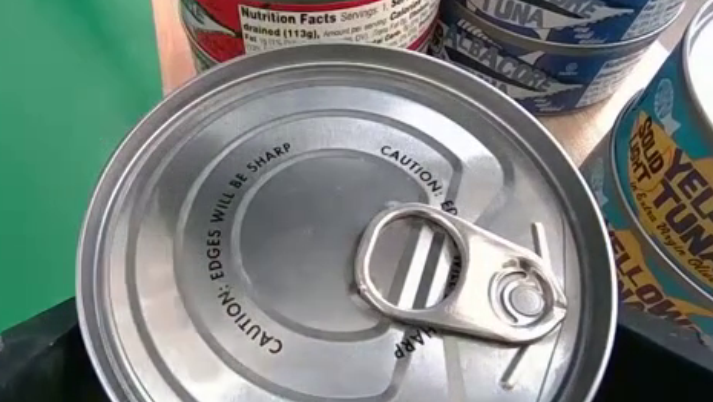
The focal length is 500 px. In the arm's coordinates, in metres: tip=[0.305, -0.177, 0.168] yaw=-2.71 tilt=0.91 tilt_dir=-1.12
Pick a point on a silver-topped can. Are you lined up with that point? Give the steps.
Silver-topped can: at (344, 263)
Where the gripper would land if lowered vertically: (343, 301)
Gap right in the picture ≈ 0.000 m
Gap up in the picture ≈ -0.001 m
Picture right, in the arm's axes = (cos(yaw), sin(yaw)) = (cos(-2.71), sin(-2.71)) = (-0.908, -0.418)
Picture up, in the arm's axes = (-sin(yaw), cos(yaw)) = (0.418, -0.908)
Move = gap right · picture right + gap up · picture up = 0.000 · (-0.908, -0.418) + (-0.001) · (0.418, -0.908) = (0.000, 0.001) m
Target = tip + move = (0.305, -0.177) + (0.000, 0.001) = (0.305, -0.176) m
Distance to move = √(0.000² + 0.001²) = 0.001 m
Lined up (within 0.02 m)? 0.001 < 0.02, so yes
